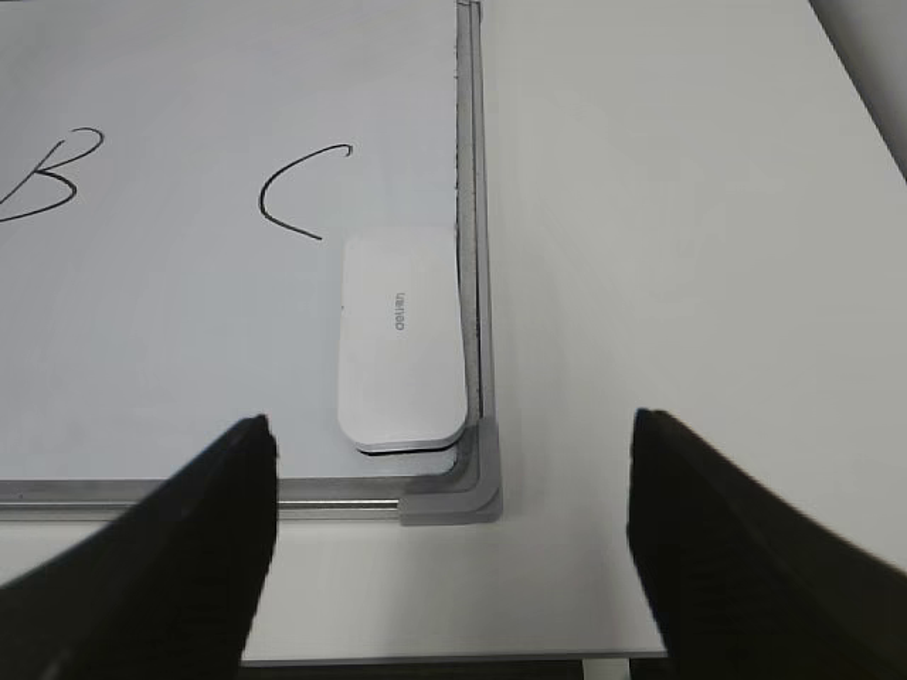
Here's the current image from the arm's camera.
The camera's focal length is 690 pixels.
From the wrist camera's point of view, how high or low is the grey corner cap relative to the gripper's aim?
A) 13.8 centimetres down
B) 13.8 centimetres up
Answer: A
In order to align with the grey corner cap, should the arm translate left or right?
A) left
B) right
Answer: B
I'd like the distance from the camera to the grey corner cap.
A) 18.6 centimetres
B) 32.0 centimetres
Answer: B
